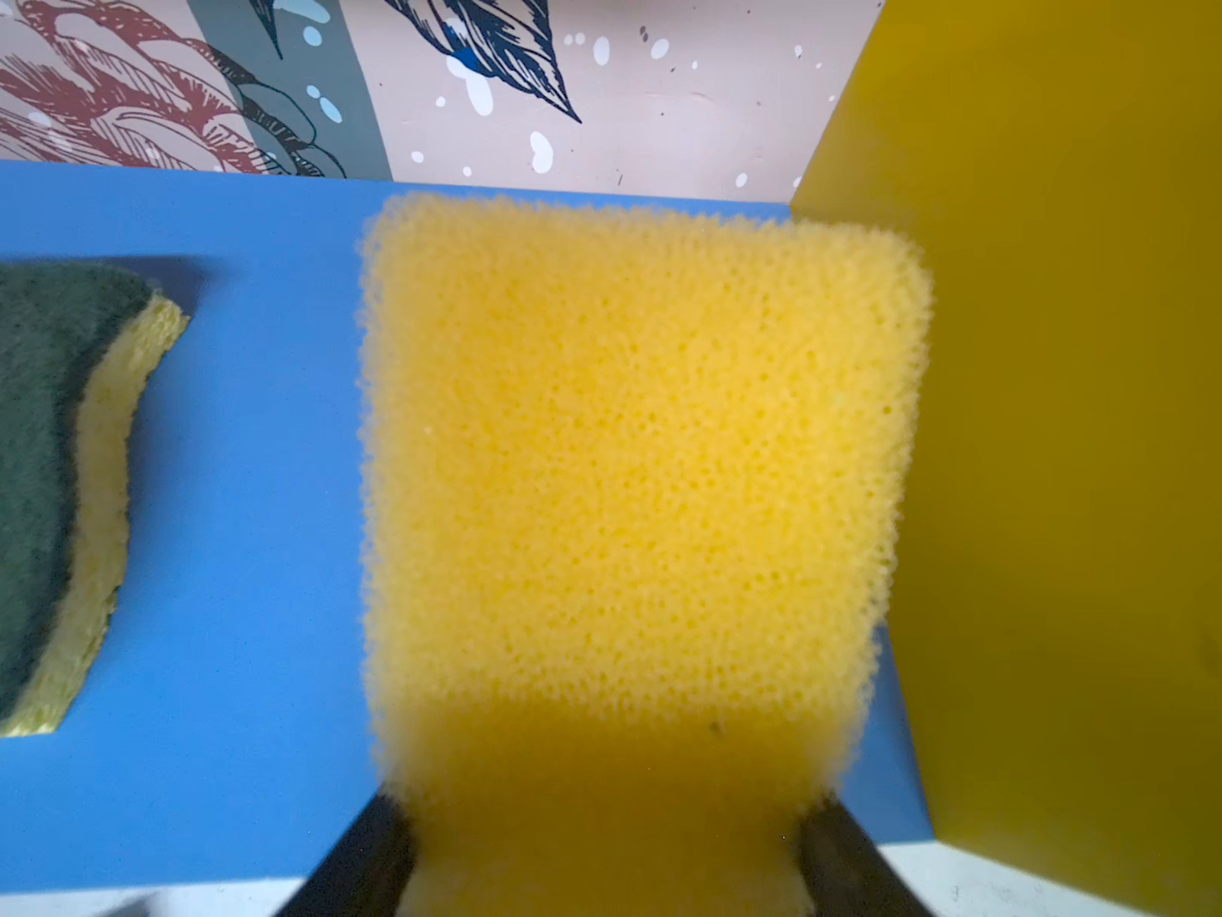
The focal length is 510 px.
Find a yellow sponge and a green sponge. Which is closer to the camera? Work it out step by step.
Yellow sponge: pixel (640, 383), depth ≈ 5.8 cm
Green sponge: pixel (19, 354), depth ≈ 12.8 cm
Comparison: 5.8 < 12.8
Answer: yellow sponge
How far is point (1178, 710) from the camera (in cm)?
7.6
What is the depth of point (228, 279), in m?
0.17
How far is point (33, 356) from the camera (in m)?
0.13
